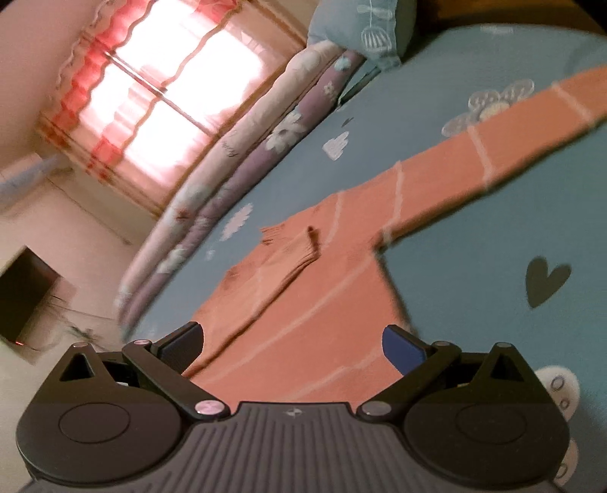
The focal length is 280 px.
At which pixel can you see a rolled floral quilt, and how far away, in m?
[247, 151], 0.917 m

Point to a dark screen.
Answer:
(27, 292)

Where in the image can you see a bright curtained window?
[170, 94]

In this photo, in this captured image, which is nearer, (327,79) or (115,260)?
(327,79)

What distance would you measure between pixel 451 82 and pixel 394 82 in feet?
0.757

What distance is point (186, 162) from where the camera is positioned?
2.322 meters

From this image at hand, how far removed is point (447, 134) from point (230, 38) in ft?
7.406

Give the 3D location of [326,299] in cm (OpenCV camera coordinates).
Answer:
(3.5, 4.2, 30.1)

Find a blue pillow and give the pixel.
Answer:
[364, 30]

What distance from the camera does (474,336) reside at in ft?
0.544

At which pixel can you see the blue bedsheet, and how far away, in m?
[493,273], 0.177 m

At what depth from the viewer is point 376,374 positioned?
20.0cm

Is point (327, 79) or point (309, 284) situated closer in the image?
point (309, 284)

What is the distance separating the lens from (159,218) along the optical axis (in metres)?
2.596

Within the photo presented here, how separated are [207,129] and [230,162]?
1.519 meters

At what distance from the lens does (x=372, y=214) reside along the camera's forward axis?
0.328m

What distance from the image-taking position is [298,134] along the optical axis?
0.857 meters

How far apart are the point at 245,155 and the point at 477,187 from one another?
83.6 cm

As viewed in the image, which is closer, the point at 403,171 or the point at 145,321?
the point at 403,171

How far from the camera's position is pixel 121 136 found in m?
2.090

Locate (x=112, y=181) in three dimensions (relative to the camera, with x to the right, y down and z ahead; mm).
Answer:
(-1791, -784, 2318)

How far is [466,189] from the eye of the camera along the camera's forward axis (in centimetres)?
23.0
